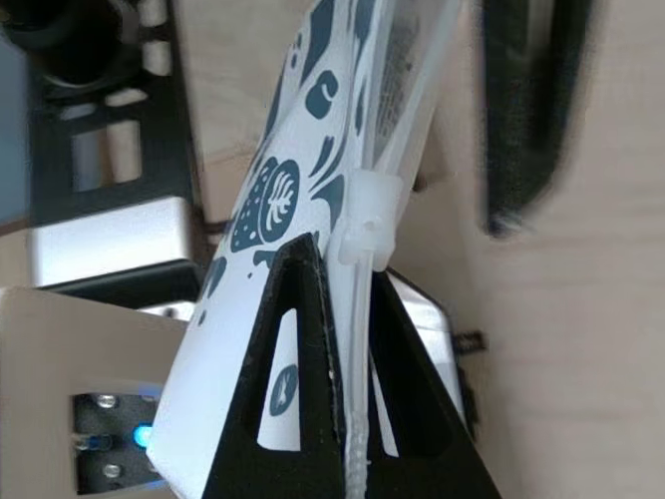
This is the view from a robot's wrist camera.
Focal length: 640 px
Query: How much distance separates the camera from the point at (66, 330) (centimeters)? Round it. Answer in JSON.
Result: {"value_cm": 31}
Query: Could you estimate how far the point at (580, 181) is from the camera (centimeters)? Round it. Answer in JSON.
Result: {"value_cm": 28}
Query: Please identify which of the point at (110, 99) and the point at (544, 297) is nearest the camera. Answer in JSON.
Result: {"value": "point at (544, 297)"}
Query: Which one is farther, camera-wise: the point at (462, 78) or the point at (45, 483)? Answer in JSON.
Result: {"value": "point at (462, 78)"}
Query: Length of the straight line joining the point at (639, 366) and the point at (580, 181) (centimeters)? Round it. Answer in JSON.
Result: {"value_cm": 8}
